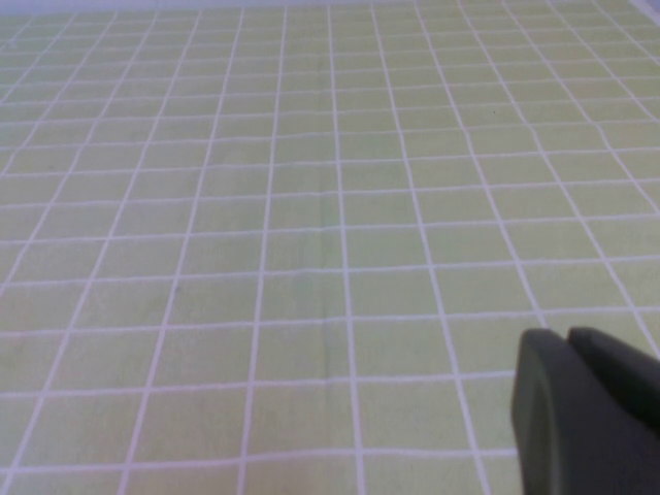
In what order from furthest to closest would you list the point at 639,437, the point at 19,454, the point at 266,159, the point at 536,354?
1. the point at 266,159
2. the point at 19,454
3. the point at 536,354
4. the point at 639,437

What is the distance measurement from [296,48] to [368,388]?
46.1 cm

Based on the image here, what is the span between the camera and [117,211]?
42.8 centimetres

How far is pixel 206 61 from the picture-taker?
64.3 cm

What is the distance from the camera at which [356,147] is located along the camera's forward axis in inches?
19.75

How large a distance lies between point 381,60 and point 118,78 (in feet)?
0.864

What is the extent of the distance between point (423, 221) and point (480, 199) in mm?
51

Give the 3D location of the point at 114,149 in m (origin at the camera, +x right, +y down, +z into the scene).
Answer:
(-0.165, -0.085, 0.499)

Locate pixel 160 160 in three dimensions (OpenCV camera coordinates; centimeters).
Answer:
(-12.5, -7.4, 48.4)

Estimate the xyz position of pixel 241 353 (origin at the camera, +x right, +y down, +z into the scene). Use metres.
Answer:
(-0.042, 0.053, 0.331)

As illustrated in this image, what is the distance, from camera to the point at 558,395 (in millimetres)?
91

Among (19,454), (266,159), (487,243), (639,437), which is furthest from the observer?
(266,159)

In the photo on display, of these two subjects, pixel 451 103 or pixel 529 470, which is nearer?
pixel 529 470

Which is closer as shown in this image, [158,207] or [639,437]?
[639,437]

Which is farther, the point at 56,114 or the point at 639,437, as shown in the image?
the point at 56,114

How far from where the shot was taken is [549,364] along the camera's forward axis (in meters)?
0.100

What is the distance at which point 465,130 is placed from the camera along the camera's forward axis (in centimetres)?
52.3

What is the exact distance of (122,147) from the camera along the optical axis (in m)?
0.499

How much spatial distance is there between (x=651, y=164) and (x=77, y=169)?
1.433 ft

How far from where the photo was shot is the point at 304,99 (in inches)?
22.49

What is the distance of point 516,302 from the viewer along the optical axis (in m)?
0.360

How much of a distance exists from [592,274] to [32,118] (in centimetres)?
46.2
